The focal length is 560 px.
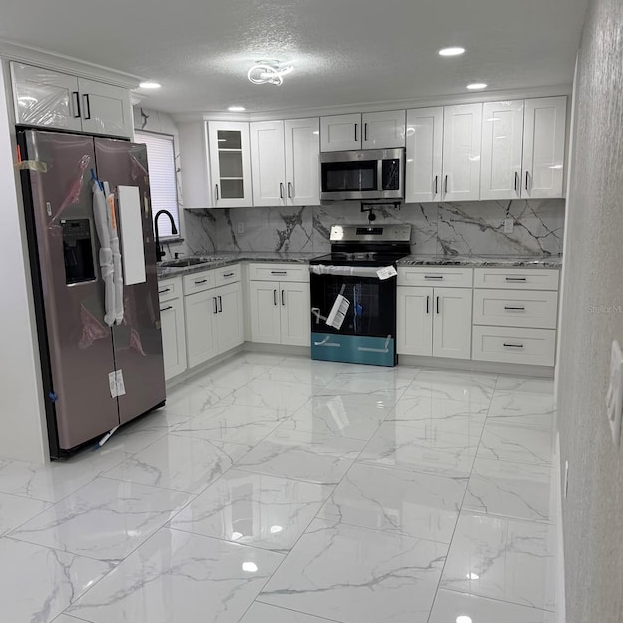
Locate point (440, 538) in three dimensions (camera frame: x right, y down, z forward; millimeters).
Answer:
(545, 959, 2380)

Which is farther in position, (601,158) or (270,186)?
(270,186)

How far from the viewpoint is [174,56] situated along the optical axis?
3178 mm

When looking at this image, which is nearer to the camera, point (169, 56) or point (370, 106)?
point (169, 56)

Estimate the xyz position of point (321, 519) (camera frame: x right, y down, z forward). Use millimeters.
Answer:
(45, 939, 2541)

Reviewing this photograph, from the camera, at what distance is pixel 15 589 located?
2117mm

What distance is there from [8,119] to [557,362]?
3655mm

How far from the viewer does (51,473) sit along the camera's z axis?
3052 millimetres

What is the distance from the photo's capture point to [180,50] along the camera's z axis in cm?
306

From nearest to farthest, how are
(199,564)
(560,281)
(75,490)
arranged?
(199,564), (75,490), (560,281)

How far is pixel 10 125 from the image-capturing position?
283 cm

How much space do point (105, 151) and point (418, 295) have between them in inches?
105

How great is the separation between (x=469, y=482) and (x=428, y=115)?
3093 mm

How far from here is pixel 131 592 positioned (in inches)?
82.4

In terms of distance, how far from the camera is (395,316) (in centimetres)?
478

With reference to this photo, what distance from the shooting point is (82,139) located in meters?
3.07

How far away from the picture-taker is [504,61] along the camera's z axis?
348cm

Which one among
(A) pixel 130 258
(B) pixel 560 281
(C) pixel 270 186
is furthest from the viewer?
(C) pixel 270 186

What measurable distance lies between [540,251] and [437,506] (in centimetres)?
298

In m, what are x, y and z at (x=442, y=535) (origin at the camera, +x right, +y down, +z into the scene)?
(0.56, 0.96, 2.40)

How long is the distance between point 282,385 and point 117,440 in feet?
4.59

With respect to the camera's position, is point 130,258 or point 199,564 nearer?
point 199,564

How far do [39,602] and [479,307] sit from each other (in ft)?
11.7
